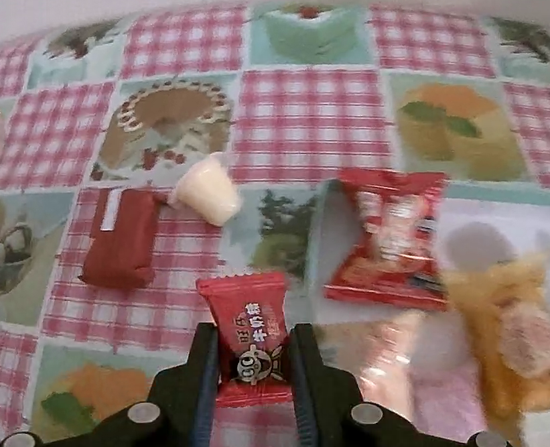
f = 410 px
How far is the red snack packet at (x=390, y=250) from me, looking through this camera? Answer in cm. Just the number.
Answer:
22.2
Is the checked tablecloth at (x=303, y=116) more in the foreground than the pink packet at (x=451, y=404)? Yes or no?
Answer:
No.
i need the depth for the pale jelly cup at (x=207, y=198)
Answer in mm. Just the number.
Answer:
261
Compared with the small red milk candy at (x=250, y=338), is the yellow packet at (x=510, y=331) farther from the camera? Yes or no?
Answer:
Yes.
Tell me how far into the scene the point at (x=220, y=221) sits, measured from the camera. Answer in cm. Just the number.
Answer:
26.9
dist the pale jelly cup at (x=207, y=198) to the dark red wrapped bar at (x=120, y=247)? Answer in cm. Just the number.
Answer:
6.4
